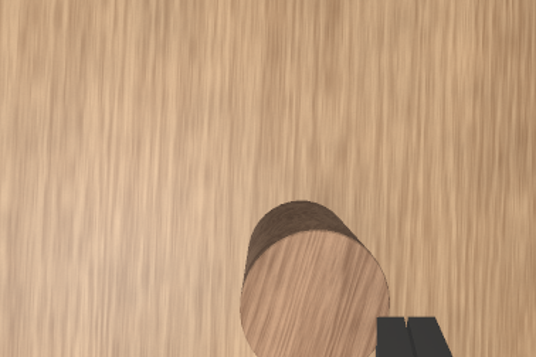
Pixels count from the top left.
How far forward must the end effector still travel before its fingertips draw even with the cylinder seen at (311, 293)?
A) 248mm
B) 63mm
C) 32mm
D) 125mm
C
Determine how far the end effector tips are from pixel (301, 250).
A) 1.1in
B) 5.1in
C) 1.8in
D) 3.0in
C
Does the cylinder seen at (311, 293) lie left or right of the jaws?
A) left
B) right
A
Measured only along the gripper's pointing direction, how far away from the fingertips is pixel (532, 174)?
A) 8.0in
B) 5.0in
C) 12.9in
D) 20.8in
B
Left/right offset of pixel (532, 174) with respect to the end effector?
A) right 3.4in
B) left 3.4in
A
